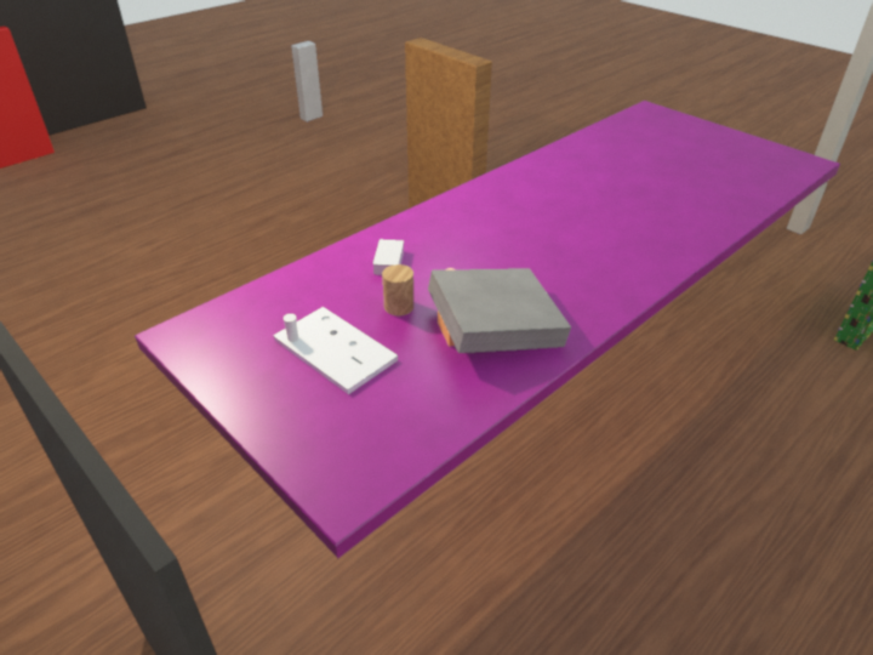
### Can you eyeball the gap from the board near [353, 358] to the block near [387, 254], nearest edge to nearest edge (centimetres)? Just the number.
13.0

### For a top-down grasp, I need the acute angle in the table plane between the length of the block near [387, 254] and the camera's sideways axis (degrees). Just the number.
85

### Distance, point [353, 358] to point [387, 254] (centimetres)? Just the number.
26.0

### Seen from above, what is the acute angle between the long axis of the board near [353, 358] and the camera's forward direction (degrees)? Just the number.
47

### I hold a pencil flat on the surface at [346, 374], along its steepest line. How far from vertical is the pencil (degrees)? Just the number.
90

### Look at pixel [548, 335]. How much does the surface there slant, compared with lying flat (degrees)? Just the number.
89

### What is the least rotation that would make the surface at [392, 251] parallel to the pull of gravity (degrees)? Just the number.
90

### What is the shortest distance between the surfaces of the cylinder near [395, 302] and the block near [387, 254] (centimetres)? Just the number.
6.4

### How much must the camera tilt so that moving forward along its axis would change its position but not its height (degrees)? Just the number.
39

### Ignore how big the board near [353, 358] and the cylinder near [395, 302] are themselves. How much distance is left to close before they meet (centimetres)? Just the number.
6.9

